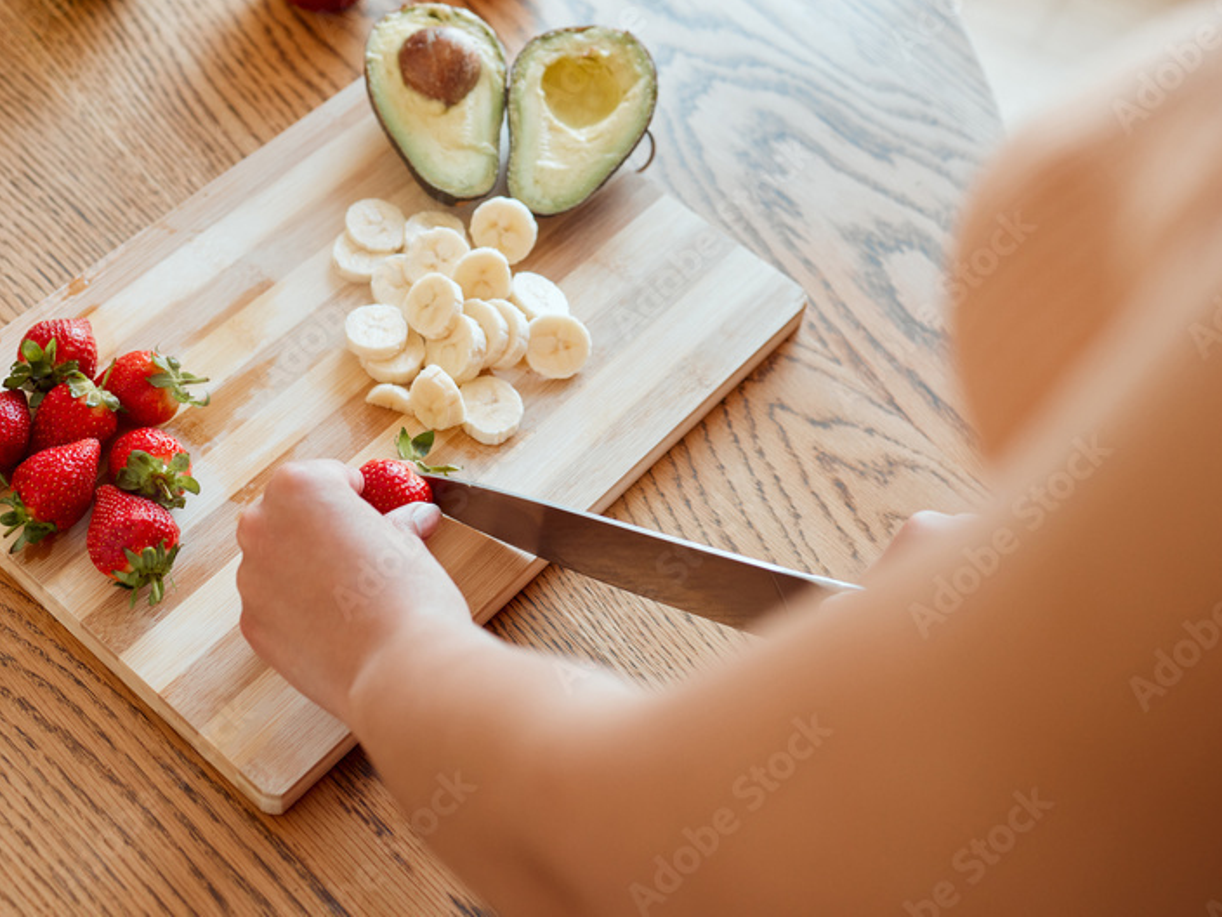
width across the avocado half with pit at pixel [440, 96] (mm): 61
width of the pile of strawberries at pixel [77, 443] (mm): 99
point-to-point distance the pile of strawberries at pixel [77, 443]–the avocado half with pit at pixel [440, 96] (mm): 228
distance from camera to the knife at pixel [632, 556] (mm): 718
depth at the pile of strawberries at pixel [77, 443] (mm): 732
